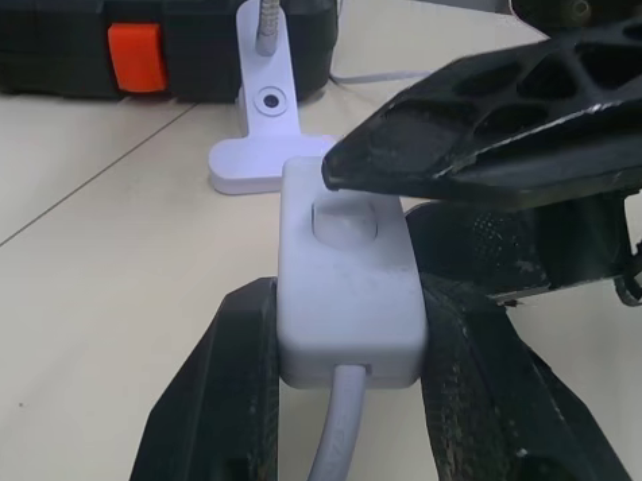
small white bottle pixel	Not in view.
line length the spot at (119, 294) to the spot at (505, 167) (inches)	7.6
distance camera to the small white switch (inches)	3.5
the spot at (571, 171) camera range (inches)	2.9
